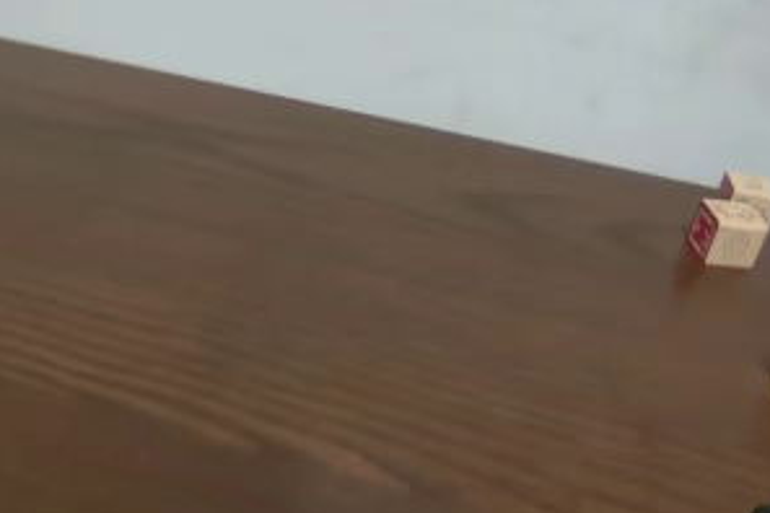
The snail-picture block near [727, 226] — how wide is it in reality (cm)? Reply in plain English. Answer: A gripper closing on the snail-picture block near [727, 226] needs an opening of about 3.8 cm.
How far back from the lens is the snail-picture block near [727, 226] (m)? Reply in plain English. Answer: Seen from the camera, the snail-picture block near [727, 226] lies at a depth of 0.485 m.
